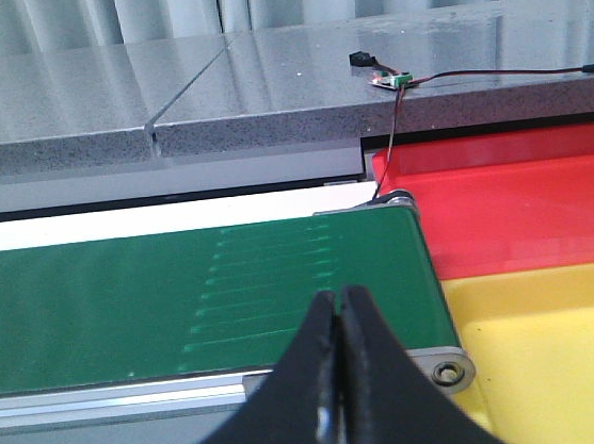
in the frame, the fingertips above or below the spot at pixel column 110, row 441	above
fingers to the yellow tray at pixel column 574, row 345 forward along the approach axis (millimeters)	188
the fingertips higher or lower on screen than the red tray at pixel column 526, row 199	lower
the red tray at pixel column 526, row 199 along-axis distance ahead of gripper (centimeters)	39
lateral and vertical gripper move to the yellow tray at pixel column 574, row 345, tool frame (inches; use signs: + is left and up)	(-6, -6)
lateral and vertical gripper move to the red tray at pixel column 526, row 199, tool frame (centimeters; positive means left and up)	(-18, -12)
